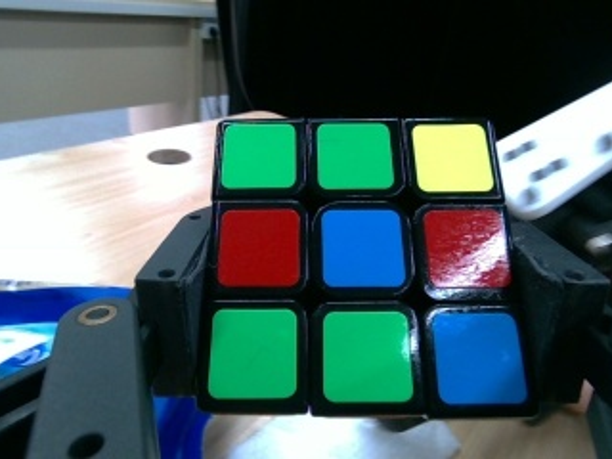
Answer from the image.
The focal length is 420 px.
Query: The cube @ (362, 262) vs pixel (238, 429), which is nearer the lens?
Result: the cube @ (362, 262)
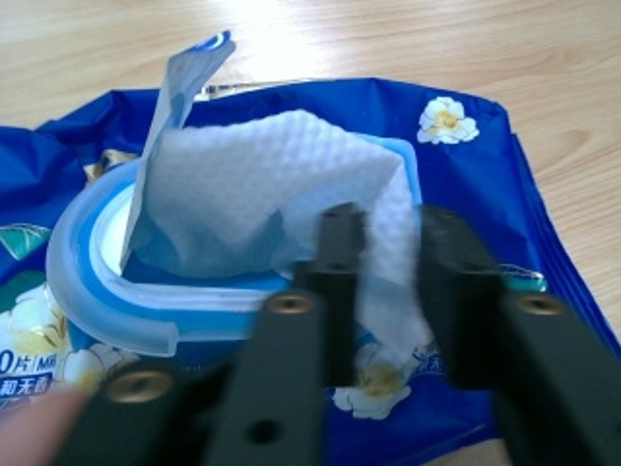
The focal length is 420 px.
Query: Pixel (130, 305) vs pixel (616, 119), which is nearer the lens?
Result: pixel (130, 305)
